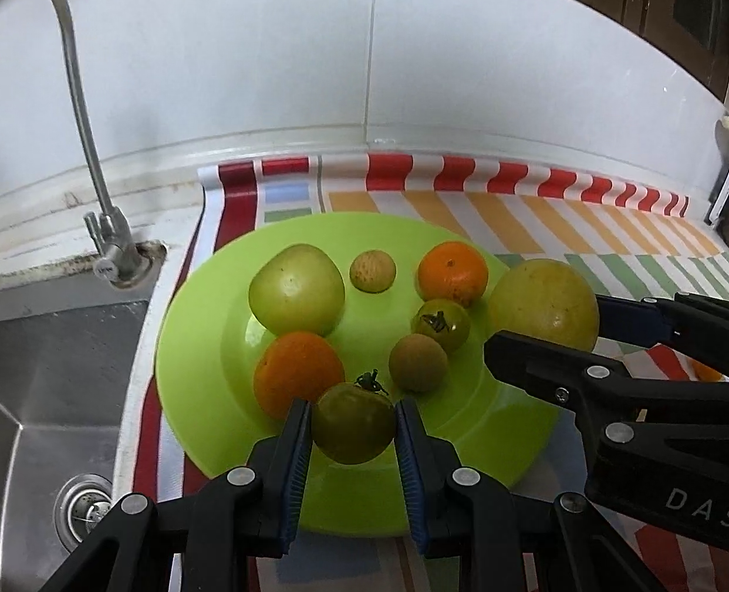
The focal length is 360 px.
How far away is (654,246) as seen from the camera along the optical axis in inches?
13.51

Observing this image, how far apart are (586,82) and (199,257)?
446mm

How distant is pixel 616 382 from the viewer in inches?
3.03

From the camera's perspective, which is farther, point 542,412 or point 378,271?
point 378,271

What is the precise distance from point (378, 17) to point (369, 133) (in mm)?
117

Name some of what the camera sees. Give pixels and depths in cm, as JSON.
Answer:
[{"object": "green tomato", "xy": [353, 422], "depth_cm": 10.6}, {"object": "green plate", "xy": [193, 364], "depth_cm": 16.2}]

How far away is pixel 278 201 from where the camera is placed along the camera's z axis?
12.63 inches

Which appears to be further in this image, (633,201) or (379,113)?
(633,201)

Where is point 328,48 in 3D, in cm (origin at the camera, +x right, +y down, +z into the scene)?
(-2.9, -21.7, 26.0)

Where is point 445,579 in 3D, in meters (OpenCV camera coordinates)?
(0.034, 0.113, 0.109)

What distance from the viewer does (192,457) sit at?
0.123 metres

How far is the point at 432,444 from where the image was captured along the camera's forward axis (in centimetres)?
9.2

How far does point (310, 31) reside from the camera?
0.807ft

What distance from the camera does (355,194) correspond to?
33.5 cm

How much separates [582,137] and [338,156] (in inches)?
12.07

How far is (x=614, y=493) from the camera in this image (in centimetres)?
5.7

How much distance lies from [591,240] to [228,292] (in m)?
0.346

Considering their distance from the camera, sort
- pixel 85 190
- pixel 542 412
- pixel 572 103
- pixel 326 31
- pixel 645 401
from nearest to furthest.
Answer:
1. pixel 645 401
2. pixel 542 412
3. pixel 326 31
4. pixel 85 190
5. pixel 572 103
